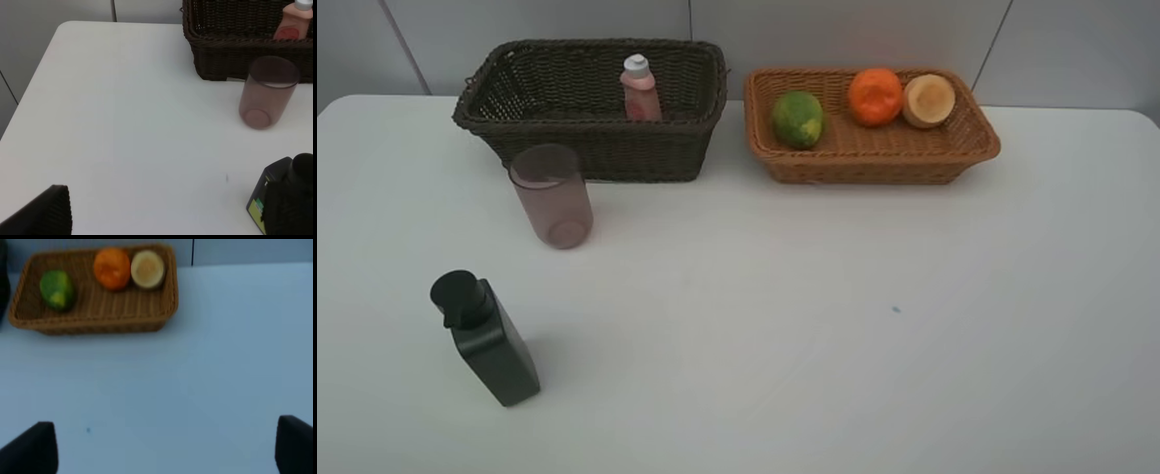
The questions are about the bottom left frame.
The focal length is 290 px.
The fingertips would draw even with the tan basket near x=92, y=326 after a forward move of 40.9 cm.
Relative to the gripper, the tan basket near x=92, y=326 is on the left.
